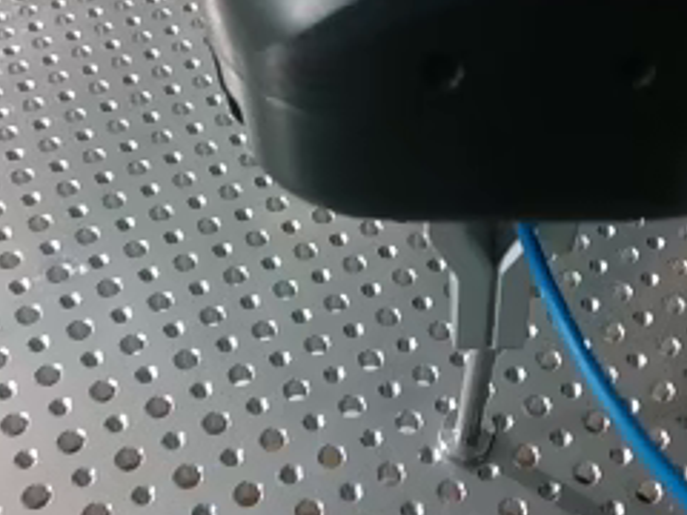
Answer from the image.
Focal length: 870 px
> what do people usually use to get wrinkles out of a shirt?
an iron or a steamer
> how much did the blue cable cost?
can't tell from a photo
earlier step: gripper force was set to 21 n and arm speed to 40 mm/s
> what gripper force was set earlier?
the gripper force was set to 21 n.
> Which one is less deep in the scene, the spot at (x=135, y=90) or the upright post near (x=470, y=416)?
the upright post near (x=470, y=416)
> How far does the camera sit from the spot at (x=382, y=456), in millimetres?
280 mm
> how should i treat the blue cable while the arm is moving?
keep it slack, don't snag it
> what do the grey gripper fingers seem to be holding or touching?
looks like a thin metal rod
